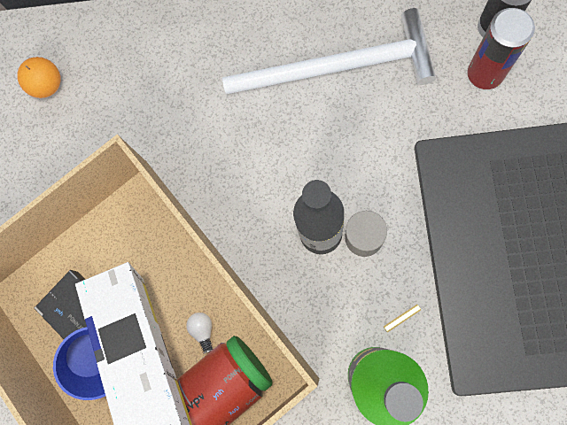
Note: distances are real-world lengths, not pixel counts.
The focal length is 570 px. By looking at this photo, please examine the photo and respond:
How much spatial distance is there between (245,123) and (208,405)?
0.40m

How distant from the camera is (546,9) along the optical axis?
0.85m

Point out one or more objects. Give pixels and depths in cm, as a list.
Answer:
- can (500, 48): 71.2 cm
- bottle (387, 386): 49.5 cm
- hammer (347, 60): 83.0 cm

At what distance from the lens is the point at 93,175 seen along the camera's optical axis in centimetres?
76.2

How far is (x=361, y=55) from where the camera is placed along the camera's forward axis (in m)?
0.83

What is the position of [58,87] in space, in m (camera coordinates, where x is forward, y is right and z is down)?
(0.867, -0.344, -0.191)

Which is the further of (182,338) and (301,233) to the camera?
(182,338)

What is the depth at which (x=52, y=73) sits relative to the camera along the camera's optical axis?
84.7 cm

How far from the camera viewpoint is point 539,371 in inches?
28.81

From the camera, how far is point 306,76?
2.758 ft

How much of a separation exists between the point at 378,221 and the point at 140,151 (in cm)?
37.1

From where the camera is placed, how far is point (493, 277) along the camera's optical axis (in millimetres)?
761

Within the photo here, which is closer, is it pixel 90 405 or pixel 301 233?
pixel 301 233

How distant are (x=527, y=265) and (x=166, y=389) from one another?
489 mm

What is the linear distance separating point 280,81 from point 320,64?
0.06m

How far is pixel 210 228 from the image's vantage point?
820mm

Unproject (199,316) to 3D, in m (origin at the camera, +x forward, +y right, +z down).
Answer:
(0.762, -0.112, 0.139)
